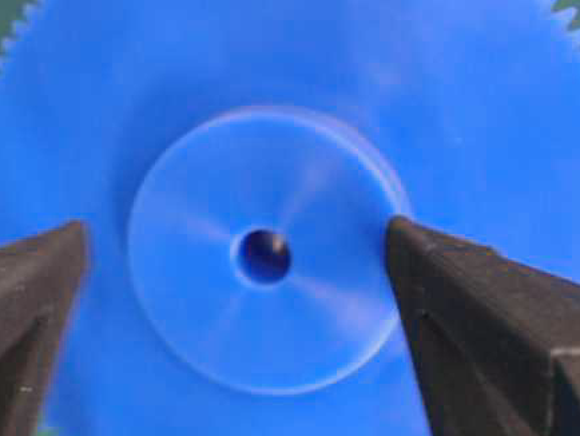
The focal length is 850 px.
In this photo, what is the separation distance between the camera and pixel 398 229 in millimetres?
156

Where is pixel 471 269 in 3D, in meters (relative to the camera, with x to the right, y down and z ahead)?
(0.027, 0.008, 0.130)

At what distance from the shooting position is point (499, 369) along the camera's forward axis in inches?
4.36

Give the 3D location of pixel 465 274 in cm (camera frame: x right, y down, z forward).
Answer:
(2.6, 0.8, 12.7)

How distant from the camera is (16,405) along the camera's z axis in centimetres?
13.2

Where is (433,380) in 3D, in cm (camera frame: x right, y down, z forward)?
(2.3, 2.6, 13.9)

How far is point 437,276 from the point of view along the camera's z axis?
0.13m

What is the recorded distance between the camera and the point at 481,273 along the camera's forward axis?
12.8 centimetres

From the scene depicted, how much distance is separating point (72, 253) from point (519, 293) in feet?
0.27

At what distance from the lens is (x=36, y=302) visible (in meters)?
0.14

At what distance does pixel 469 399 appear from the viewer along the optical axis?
0.14 meters

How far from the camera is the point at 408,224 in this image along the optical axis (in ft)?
0.52

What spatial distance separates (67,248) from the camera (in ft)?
0.50
